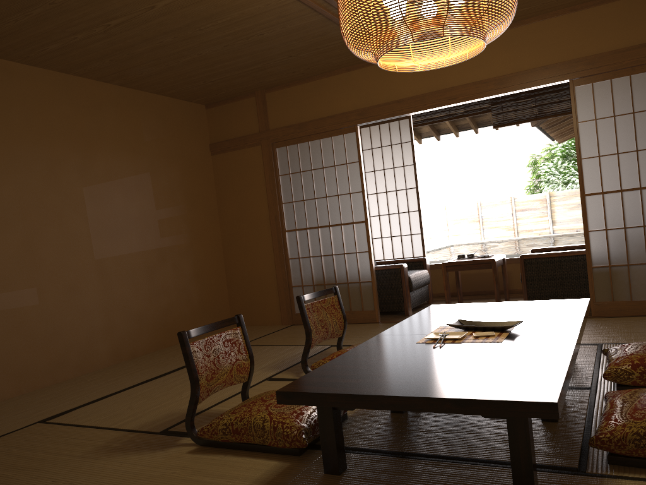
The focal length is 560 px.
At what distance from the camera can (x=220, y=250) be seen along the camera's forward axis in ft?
20.6

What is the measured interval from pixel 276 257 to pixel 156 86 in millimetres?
2072

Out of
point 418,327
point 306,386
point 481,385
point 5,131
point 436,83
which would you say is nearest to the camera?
point 481,385

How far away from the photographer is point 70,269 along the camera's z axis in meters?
4.57

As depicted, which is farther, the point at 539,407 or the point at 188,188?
the point at 188,188

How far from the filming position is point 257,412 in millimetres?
2523

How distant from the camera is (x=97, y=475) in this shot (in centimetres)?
242

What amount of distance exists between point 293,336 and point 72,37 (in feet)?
9.98

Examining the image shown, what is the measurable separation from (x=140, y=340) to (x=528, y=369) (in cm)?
398

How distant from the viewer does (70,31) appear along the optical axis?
3844 millimetres

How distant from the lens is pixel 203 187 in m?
6.11

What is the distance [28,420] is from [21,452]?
0.65 metres

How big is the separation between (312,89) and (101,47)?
2.10 meters

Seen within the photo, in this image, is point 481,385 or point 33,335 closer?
point 481,385

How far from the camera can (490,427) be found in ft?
8.07

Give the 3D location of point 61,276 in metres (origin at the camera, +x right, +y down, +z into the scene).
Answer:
(-2.10, 0.19, 4.49)

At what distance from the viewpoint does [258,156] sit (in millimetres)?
5980

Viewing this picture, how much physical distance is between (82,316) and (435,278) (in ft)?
13.4

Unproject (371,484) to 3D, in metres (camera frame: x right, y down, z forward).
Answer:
(0.18, 0.84, 2.04)

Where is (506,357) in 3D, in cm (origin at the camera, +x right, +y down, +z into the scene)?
(73, 41, 223)

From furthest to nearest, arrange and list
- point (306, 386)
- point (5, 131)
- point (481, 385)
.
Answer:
point (5, 131) → point (306, 386) → point (481, 385)

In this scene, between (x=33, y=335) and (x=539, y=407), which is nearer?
(x=539, y=407)

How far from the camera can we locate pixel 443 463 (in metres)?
2.15
